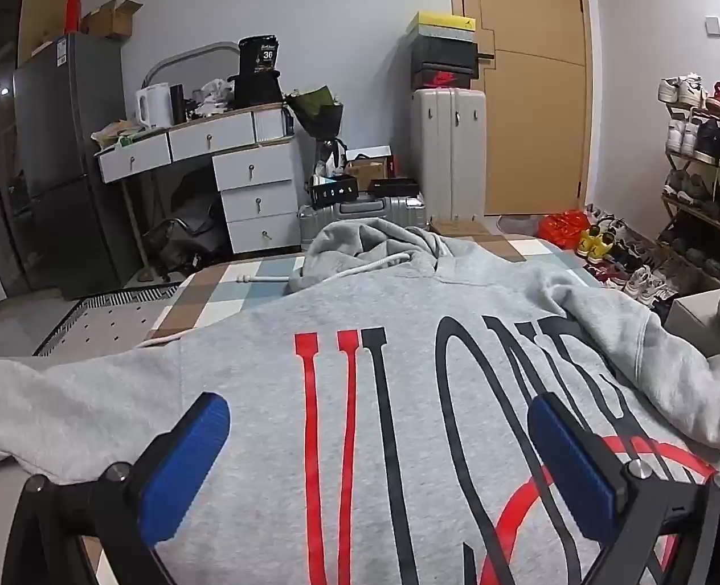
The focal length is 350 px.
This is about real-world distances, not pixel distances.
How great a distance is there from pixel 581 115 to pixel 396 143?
1.207m

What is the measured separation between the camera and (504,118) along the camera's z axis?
1.672 meters

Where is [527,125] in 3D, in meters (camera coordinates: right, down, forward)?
(0.954, -0.970, 1.686)

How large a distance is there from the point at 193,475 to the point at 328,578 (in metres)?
0.144

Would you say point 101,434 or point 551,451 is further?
point 101,434

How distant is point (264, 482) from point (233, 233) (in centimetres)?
135.7

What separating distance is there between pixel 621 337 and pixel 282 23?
74.11 inches

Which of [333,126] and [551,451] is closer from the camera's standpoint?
[551,451]

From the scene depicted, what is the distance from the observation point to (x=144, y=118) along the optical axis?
1153mm

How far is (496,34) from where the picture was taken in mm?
1413

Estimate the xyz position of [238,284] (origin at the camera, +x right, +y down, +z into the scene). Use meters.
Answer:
(-0.181, -0.012, 0.501)

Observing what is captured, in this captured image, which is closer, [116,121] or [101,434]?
[101,434]

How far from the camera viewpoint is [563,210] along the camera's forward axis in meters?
1.944

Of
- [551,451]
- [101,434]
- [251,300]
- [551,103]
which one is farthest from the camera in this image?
[551,103]

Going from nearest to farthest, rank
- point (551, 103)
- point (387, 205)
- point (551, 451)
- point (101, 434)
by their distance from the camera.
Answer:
point (551, 451)
point (101, 434)
point (387, 205)
point (551, 103)

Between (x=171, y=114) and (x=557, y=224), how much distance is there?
1876 mm

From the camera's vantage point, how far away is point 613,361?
28.3cm

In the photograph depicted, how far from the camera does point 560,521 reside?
0.543ft

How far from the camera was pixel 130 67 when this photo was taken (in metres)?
1.340

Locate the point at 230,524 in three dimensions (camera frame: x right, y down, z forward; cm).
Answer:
(-8.9, 15.4, 18.6)

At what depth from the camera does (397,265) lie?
1.368 feet

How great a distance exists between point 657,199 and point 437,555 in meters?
1.962

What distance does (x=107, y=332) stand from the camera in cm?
121.1
